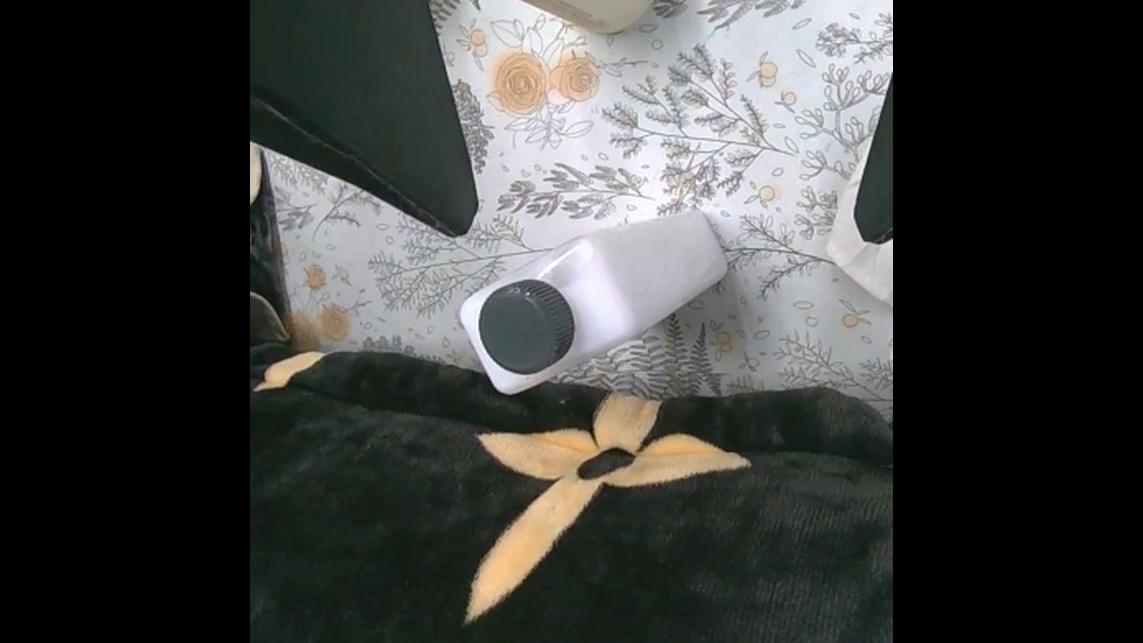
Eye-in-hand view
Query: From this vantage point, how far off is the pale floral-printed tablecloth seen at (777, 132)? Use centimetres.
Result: 36.9
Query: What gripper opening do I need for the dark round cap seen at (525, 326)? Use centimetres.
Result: 3.6
